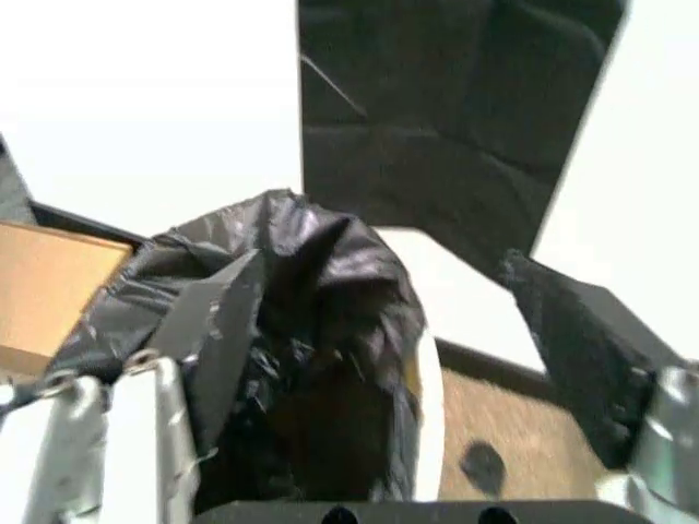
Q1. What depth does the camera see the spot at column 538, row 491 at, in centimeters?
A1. 57 cm

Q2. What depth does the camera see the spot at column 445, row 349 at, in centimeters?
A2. 69 cm

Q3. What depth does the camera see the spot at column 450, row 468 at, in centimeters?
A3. 57 cm

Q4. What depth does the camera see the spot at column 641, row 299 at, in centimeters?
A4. 52 cm

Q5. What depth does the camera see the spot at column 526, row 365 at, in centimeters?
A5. 67 cm

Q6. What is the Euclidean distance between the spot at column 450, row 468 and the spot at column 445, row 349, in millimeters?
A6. 172 mm

